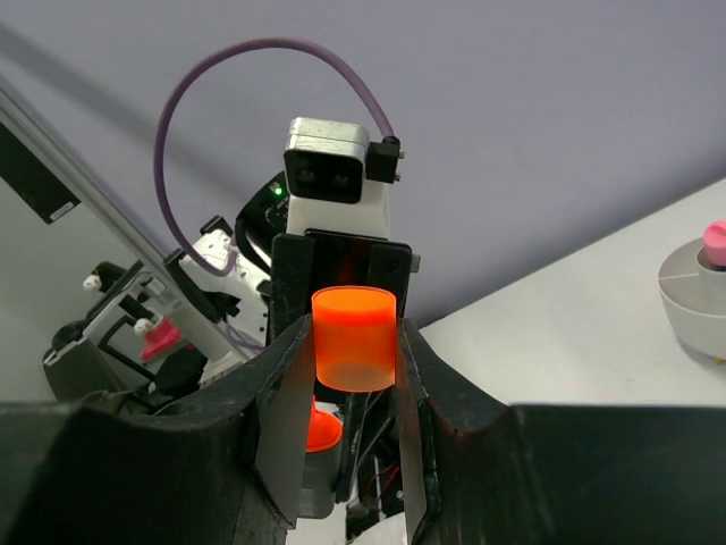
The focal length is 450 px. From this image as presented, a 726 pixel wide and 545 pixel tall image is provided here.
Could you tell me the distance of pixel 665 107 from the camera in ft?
2.443

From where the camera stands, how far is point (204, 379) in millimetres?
1175

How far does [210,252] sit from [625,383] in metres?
0.539

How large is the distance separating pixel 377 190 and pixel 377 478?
53.7cm

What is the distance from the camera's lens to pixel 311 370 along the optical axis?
13.5 centimetres

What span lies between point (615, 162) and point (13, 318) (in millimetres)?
2805

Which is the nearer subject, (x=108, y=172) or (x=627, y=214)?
(x=108, y=172)

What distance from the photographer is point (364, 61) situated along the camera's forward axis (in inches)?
26.71

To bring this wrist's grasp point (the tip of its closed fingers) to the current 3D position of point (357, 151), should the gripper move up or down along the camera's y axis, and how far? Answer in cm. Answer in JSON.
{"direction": "up", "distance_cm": 7.8}

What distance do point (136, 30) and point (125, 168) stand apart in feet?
0.700

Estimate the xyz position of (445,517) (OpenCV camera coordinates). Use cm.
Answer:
(1.0, 3.6, 6.3)

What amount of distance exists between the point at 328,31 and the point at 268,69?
10.7cm

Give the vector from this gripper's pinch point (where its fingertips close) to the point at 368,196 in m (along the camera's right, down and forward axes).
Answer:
(0.003, -0.060, 0.102)

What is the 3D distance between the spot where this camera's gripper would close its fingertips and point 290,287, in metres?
0.092

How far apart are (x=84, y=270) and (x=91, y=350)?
48.2 centimetres

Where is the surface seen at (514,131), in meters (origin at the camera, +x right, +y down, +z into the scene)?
(0.238, -0.232, 0.746)

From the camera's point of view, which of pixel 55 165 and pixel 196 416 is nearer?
pixel 196 416

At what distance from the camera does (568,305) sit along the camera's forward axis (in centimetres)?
71.9

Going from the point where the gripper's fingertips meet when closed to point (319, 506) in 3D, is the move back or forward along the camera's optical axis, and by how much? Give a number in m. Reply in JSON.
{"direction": "forward", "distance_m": 0.045}

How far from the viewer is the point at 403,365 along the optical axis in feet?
0.362

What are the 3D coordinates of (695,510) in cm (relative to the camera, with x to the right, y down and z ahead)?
(2.1, 1.6, 2.9)

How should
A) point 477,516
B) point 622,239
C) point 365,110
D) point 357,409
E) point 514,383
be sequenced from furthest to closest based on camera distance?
1. point 622,239
2. point 365,110
3. point 514,383
4. point 357,409
5. point 477,516

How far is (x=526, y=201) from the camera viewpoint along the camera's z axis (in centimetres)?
80.9

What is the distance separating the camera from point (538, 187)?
79.8cm

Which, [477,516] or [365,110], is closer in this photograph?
[477,516]

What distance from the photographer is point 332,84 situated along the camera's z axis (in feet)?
2.261

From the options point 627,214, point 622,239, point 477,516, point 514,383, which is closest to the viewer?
point 477,516
